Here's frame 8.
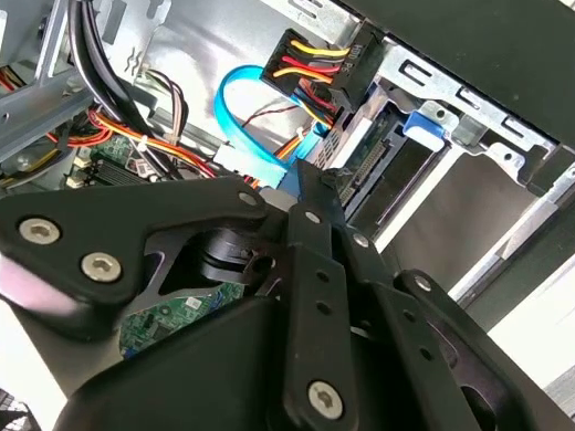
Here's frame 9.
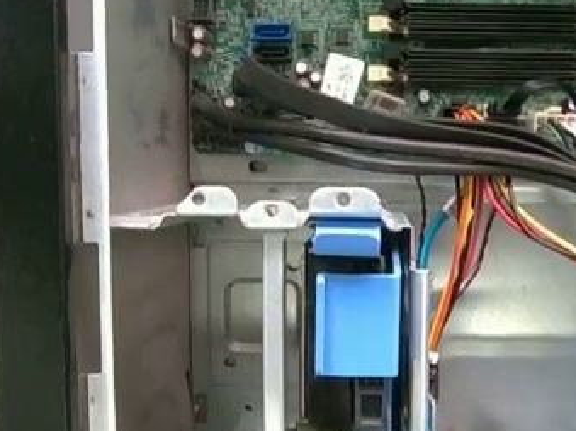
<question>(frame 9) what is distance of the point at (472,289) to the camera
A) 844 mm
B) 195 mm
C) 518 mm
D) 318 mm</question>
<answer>D</answer>
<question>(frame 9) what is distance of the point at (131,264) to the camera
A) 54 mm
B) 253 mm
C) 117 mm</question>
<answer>B</answer>
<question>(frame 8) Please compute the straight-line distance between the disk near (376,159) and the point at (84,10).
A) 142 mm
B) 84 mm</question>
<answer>A</answer>
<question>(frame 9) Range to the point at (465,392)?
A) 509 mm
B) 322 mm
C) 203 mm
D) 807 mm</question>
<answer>B</answer>
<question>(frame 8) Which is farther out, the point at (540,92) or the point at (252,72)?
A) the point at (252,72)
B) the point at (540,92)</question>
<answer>A</answer>
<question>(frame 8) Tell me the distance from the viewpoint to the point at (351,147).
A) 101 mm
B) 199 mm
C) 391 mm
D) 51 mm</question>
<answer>B</answer>
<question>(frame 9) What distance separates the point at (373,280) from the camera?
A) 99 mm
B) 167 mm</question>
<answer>B</answer>
